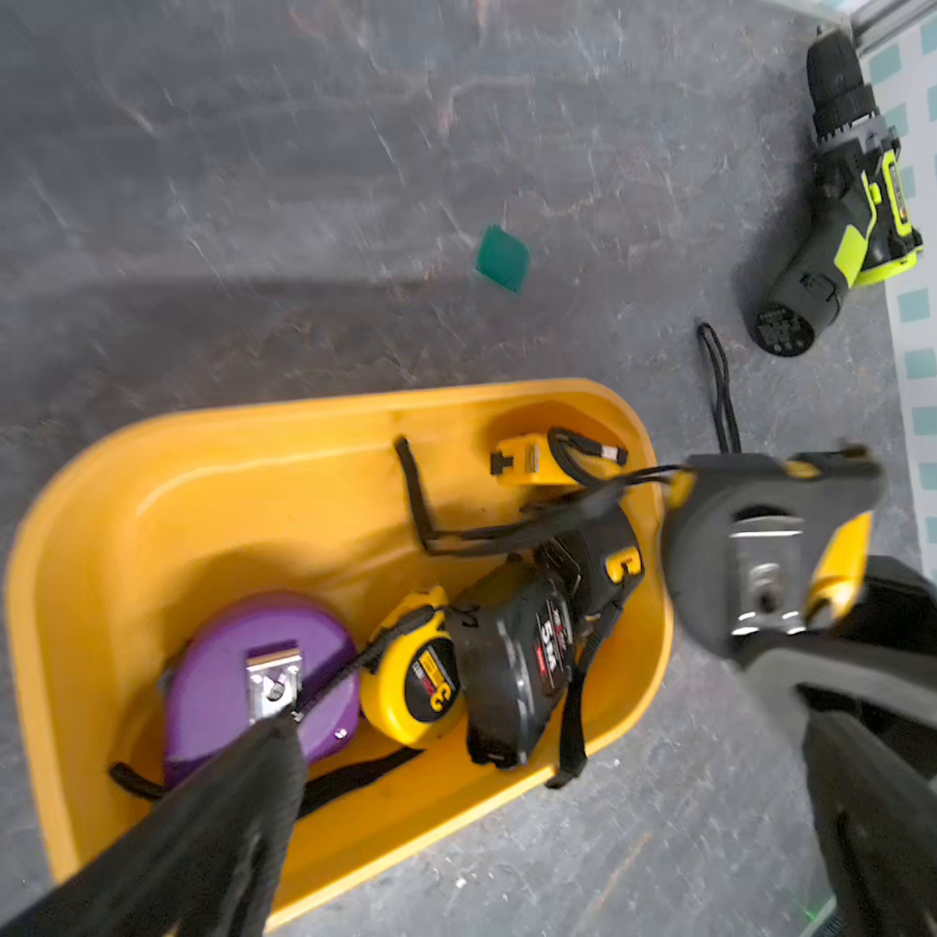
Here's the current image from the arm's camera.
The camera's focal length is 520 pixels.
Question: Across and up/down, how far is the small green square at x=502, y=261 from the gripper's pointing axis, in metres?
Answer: left: 0.021, up: 0.046

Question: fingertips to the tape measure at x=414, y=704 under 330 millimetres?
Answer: Yes.

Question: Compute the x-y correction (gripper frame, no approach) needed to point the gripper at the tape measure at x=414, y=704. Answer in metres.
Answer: left: 0.055, down: 0.106

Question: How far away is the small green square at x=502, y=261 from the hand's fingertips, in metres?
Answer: 0.258

